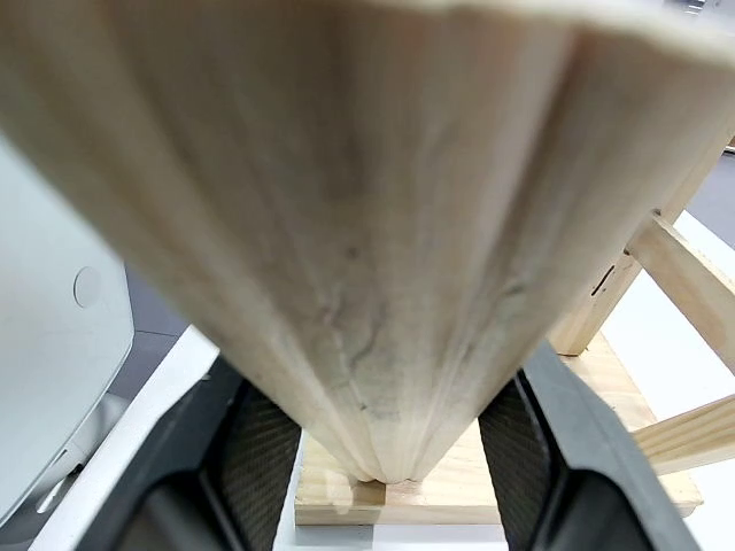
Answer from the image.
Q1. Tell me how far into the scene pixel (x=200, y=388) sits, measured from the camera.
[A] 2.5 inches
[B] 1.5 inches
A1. A

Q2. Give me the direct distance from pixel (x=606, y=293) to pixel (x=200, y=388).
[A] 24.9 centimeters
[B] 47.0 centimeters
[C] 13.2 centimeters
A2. A

